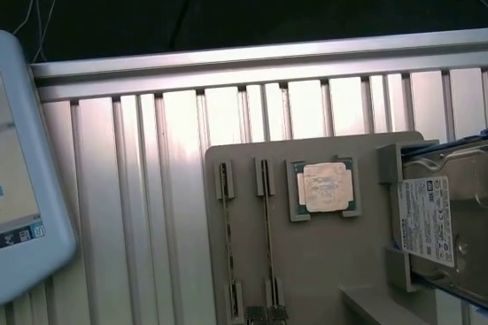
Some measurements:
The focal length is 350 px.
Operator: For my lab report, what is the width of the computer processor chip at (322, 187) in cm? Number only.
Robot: 5.0
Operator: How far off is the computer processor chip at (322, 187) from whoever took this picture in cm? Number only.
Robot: 31.2
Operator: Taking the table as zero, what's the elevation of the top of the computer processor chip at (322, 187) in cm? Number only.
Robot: 2.2
